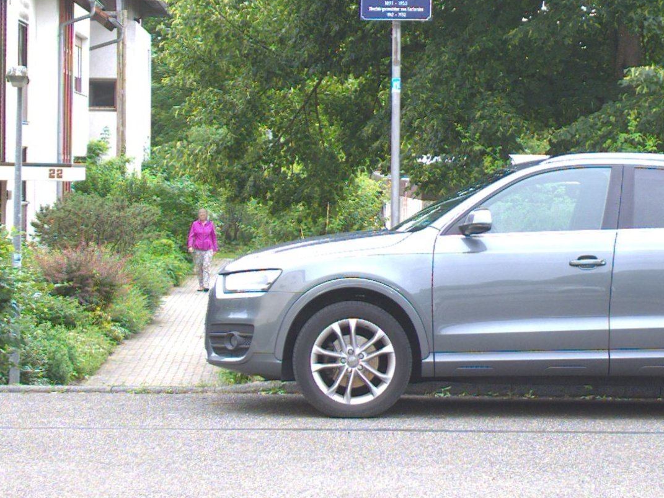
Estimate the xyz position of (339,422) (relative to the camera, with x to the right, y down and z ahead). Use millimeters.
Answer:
(44, 1000, 12374)

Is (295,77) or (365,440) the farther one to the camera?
(295,77)

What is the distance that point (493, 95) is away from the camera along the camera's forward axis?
1807cm

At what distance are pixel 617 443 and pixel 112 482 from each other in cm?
291

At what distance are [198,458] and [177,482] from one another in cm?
64

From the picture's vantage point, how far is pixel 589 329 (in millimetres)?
12356

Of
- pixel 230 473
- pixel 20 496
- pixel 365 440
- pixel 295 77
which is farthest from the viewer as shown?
pixel 295 77

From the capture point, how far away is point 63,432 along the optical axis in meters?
11.7

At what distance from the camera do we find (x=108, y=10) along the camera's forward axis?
5561 cm

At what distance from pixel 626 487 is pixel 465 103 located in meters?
8.51

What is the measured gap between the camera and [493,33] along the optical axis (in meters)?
18.4

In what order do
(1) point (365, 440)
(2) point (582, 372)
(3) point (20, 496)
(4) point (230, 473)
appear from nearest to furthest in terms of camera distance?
(3) point (20, 496) → (4) point (230, 473) → (1) point (365, 440) → (2) point (582, 372)

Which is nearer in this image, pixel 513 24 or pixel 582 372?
pixel 582 372

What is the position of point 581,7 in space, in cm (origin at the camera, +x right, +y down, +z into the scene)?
(192, -185, 1631)

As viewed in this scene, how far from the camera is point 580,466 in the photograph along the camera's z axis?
10.6m

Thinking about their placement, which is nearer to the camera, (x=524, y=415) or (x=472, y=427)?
(x=472, y=427)

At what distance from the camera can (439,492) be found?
31.8 ft

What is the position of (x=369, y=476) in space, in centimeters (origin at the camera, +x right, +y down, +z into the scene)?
(18, 108, 1022)

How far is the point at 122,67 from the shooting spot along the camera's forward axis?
62.5m

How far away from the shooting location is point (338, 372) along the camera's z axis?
12395 millimetres

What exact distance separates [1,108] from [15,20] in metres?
2.02

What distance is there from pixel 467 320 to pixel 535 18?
257 inches

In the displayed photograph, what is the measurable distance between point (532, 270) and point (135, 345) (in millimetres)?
16770
